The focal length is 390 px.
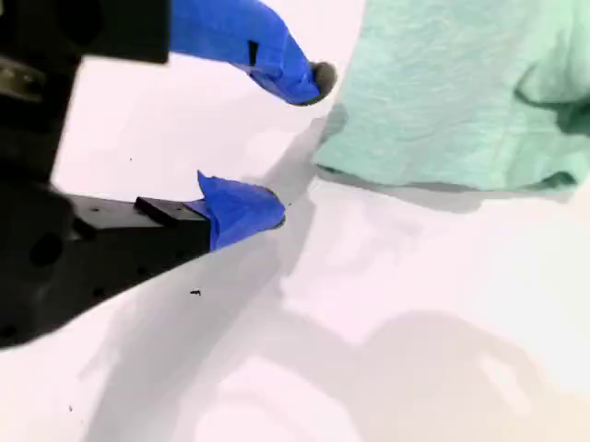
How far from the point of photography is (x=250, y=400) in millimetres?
132

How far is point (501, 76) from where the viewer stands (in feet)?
0.436

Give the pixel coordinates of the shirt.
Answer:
(461, 92)

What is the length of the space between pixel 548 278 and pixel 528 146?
0.045 m

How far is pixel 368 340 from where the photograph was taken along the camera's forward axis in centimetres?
12.0

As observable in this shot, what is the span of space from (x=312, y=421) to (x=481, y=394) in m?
0.049

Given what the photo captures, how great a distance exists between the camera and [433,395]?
0.347ft

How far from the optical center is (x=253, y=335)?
0.141 meters

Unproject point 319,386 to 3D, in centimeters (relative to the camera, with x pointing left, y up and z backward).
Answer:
(-0.1, -5.8, -12.2)

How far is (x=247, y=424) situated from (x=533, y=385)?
85mm

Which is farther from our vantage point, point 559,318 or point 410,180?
point 410,180

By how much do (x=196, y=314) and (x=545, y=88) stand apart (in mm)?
150

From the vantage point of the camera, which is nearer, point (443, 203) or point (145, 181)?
point (443, 203)

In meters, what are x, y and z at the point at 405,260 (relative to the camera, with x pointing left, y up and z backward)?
(-0.028, -0.016, -0.124)

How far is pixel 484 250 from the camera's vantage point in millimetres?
114

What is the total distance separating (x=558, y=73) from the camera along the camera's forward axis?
0.407 feet

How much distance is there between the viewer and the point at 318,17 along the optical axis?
19.6 cm

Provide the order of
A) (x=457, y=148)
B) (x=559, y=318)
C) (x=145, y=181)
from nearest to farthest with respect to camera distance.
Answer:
(x=559, y=318) < (x=457, y=148) < (x=145, y=181)
